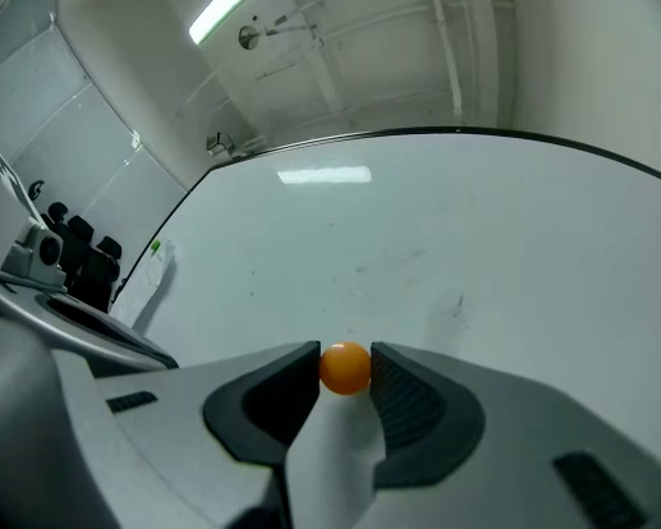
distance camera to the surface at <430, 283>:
12.2cm
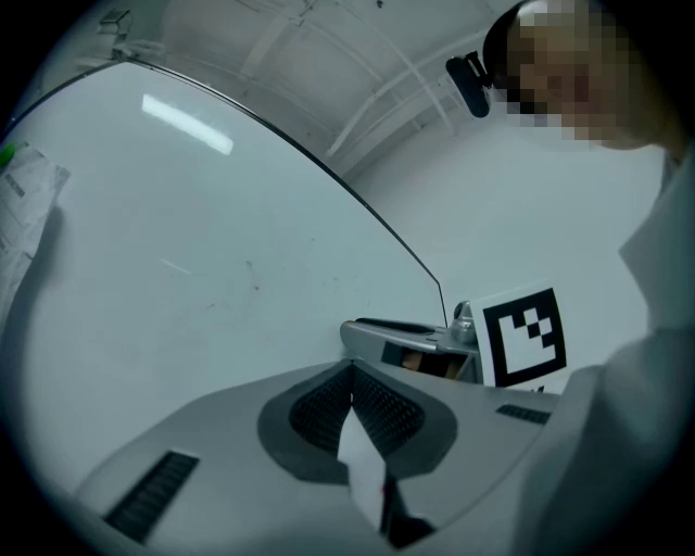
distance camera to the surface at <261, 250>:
15.3cm
